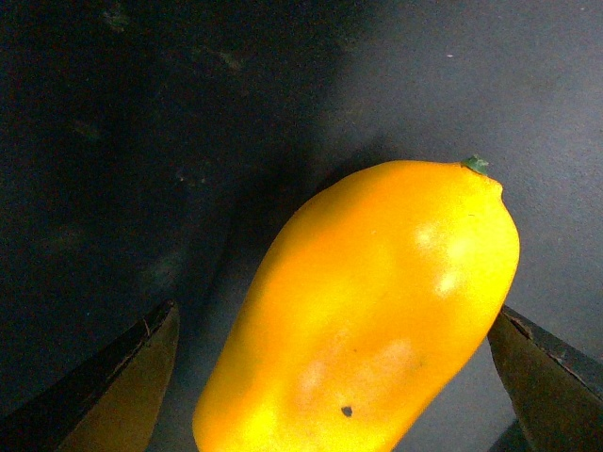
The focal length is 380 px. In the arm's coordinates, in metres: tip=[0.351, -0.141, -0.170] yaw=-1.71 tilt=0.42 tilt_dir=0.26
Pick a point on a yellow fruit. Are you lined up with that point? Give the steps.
Yellow fruit: at (380, 287)
Spot straight below the gripper: (331, 314)
Offset right in the image ≈ 0.011 m
Offset up in the image ≈ 0.013 m
Image right, in the arm's axes = (cos(yaw), sin(yaw)) = (cos(-1.71), sin(-1.71)) = (-0.139, -0.990)
Image up, in the arm's axes = (-sin(yaw), cos(yaw)) = (0.990, -0.139)
Move = offset right · image right + offset up · image up = 0.011 · (-0.139, -0.990) + 0.013 · (0.990, -0.139) = (0.011, -0.013) m
New position = tip + move = (0.351, -0.141) + (0.011, -0.013) = (0.362, -0.154) m
Length of the move = √(0.011² + (-0.013)²) = 0.017 m
Lined up (within 0.02 m)? 0.017 < 0.02, so yes
